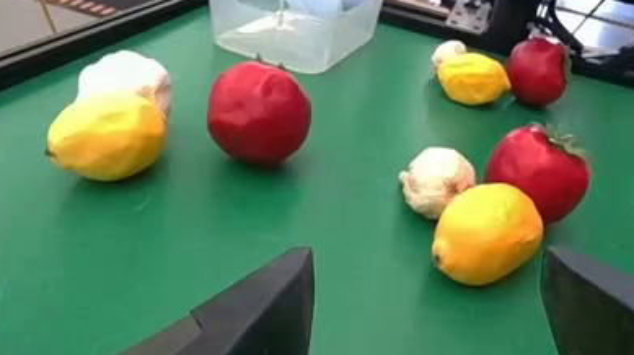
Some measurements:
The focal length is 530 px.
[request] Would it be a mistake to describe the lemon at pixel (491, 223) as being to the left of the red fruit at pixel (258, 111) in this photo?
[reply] Yes.
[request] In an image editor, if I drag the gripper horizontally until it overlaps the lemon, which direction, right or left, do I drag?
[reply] Right.
